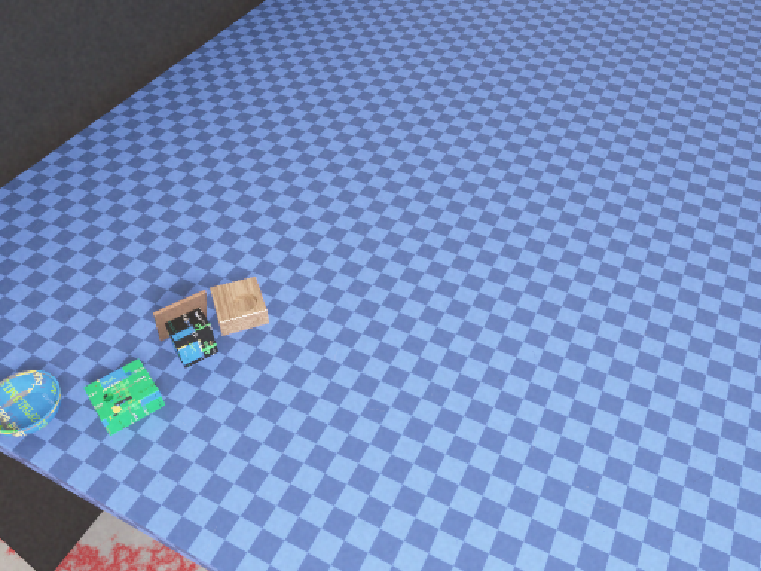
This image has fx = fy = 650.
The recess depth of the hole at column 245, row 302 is 8 mm.
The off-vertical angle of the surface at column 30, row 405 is 90°.
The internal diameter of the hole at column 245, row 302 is 29 mm.
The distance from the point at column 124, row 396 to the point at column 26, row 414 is 119 mm.
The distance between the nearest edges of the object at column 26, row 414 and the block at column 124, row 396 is 26 mm.
